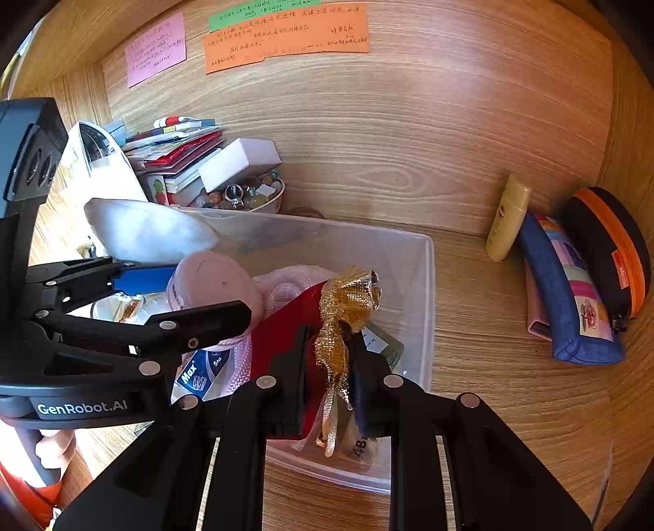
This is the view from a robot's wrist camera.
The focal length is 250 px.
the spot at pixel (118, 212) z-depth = 12.5 cm
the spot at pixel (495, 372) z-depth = 16.0 cm
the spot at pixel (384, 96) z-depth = 21.4 cm
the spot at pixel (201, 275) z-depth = 13.4 cm
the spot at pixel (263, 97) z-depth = 24.5 cm
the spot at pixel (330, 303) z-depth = 11.0 cm
